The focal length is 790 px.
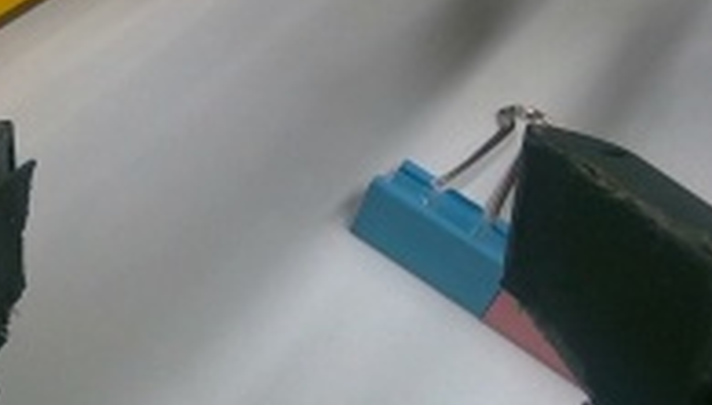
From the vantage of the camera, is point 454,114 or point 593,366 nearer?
point 593,366

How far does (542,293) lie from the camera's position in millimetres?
103

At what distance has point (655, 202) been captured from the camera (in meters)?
0.09

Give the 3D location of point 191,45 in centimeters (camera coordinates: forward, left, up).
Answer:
(26.0, 5.5, 5.3)

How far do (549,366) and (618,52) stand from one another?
132 millimetres

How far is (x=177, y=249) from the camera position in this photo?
0.699 feet

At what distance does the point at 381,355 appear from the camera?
0.684 ft

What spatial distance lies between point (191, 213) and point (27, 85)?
72mm

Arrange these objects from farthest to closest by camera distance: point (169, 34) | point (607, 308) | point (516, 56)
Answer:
point (516, 56), point (169, 34), point (607, 308)

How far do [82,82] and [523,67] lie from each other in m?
0.15

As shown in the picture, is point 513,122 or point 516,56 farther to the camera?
point 516,56

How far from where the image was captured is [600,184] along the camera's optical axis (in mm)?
91

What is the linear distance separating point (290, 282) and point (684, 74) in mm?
166

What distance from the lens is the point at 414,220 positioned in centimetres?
21.6

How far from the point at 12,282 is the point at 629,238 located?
0.07 metres

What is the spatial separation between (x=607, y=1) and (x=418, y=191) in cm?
14.1

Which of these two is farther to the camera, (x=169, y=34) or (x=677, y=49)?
(x=677, y=49)

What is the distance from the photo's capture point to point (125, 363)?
19.1 centimetres

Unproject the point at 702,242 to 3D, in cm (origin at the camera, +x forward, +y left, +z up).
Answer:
(8.0, -3.1, -0.3)

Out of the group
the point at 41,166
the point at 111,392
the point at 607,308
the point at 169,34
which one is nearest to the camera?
the point at 607,308

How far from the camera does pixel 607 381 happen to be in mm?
93

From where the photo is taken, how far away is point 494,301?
8.44 inches

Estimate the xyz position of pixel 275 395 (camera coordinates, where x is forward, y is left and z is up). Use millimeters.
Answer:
(196, 20, -46)
